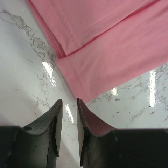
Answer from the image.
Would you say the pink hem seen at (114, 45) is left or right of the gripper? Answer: The pink hem seen at (114, 45)? right.
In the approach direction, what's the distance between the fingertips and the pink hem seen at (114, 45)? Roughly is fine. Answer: That'd be 8 centimeters.
